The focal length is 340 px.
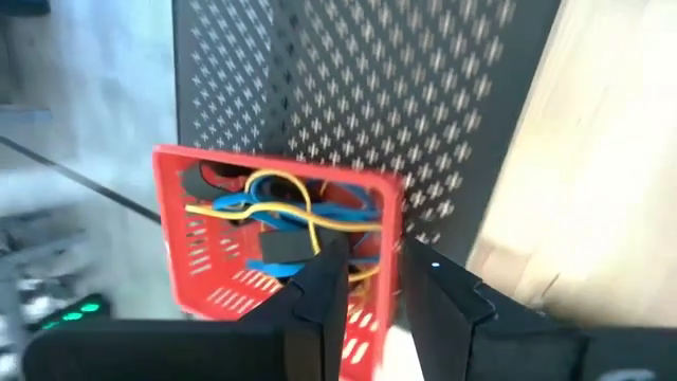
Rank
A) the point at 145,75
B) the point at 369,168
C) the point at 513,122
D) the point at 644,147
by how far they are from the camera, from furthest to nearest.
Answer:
the point at 145,75, the point at 644,147, the point at 369,168, the point at 513,122

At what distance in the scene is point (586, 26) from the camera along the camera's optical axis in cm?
25.3

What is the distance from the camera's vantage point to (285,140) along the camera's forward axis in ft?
0.728

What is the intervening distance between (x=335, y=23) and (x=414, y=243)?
137mm

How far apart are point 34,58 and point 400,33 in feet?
9.681

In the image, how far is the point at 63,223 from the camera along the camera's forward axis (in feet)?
8.592

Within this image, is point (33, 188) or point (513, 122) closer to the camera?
point (513, 122)

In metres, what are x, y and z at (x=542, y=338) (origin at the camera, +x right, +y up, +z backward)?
(0.025, -0.018, -0.042)

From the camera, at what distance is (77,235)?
8.287 feet

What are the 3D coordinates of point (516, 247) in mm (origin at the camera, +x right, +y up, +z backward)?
(165, -50, -321)

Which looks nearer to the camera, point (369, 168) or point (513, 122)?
point (513, 122)

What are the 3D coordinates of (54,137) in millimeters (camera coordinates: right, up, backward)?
(-1983, 392, -2339)

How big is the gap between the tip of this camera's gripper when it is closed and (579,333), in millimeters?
75

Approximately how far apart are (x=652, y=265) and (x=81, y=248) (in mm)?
3229

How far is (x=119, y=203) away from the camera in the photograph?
2164mm

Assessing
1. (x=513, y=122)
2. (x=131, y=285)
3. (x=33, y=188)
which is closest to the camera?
(x=513, y=122)

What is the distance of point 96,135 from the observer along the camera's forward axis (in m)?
2.085

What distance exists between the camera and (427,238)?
195 mm

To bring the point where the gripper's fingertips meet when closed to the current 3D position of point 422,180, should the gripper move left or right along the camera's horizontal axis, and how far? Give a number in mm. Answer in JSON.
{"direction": "right", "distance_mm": 34}

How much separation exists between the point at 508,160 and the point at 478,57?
0.173m

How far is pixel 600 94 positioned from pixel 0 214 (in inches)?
167.67

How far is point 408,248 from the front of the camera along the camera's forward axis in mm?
97

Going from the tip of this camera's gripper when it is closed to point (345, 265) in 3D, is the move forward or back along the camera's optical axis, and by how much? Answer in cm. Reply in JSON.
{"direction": "back", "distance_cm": 2.4}

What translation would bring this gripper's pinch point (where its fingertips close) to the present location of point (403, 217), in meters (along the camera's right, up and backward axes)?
(0.026, 0.005, -0.088)

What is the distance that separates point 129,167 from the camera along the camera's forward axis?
200.7 centimetres

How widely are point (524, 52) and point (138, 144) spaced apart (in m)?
2.148
